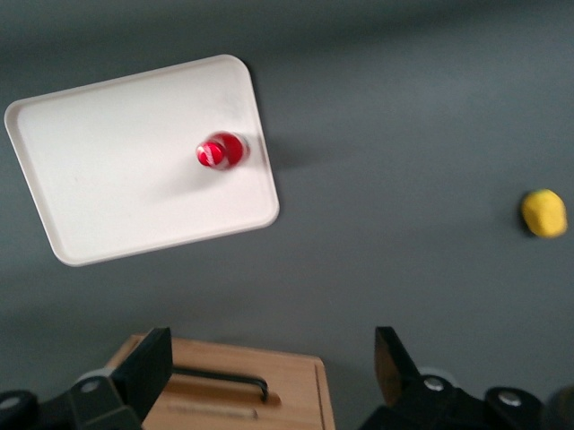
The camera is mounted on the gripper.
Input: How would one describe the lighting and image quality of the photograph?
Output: Dim, soft lighting with slight blur
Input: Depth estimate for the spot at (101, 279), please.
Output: 57.8cm
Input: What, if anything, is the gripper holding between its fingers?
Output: Nothing
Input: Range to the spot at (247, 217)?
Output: 56.3cm
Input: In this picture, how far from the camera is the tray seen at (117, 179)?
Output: 54.3cm
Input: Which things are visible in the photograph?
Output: A white tray, a small red object with a red top, a yellow object, a wooden item with a black handle, and black gripper parts are visible on a grey surface.
